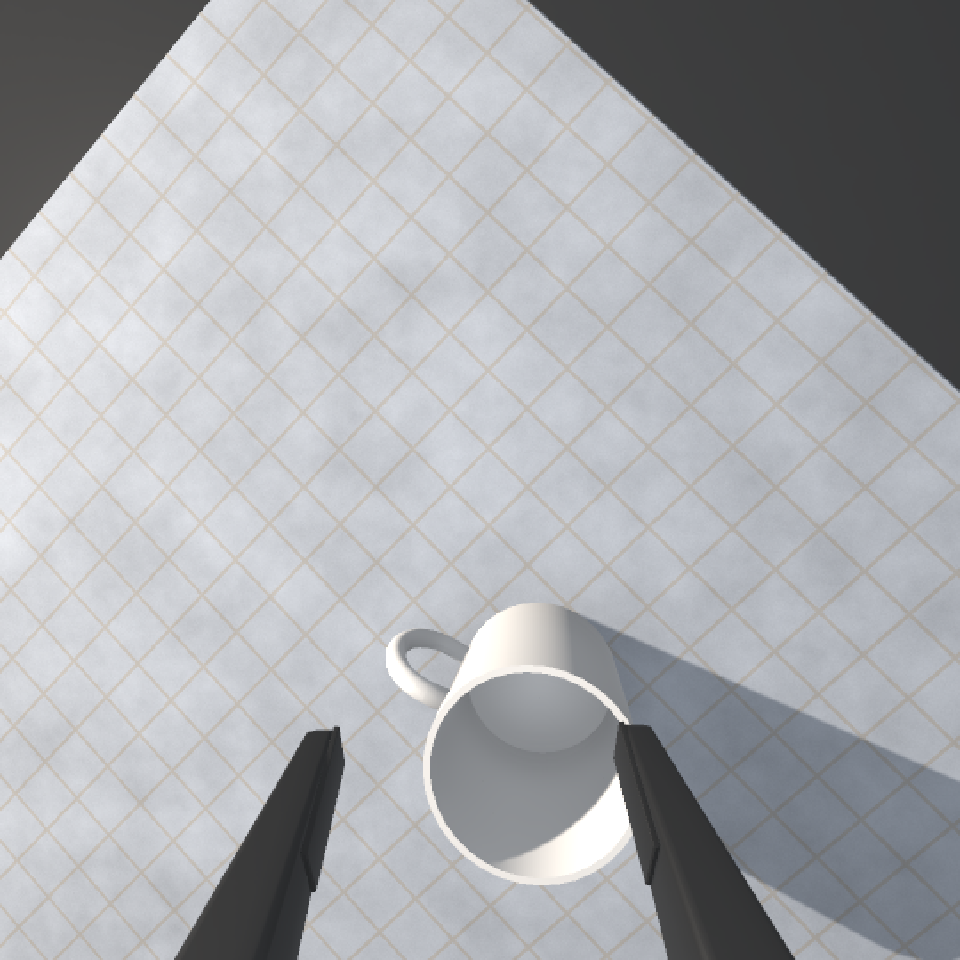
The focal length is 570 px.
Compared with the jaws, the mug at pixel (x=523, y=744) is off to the right.
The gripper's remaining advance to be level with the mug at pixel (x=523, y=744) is 14 centimeters.
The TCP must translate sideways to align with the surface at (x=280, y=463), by 12 centimeters to the left.
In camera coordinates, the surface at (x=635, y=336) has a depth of 32 centimeters.
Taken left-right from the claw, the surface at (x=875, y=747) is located 22 centimeters to the right.
